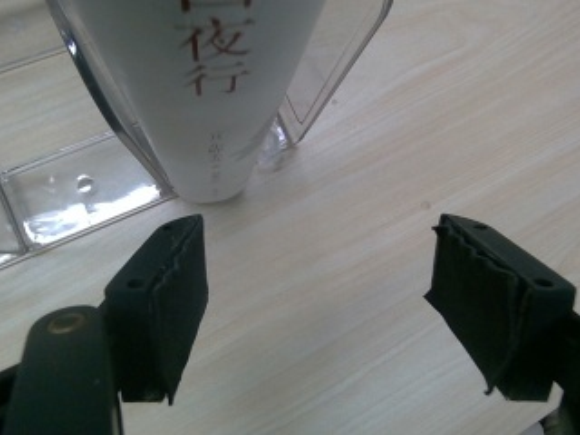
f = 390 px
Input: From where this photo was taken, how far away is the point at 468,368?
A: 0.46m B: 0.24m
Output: B
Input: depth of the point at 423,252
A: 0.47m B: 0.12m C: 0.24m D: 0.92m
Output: C
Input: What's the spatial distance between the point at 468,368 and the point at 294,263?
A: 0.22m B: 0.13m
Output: B
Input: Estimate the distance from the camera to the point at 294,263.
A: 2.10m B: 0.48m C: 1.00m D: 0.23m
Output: D
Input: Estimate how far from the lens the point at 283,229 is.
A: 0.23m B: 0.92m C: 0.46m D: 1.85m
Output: A
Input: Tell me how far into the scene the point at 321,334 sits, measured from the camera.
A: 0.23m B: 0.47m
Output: A
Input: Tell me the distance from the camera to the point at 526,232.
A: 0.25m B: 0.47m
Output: A
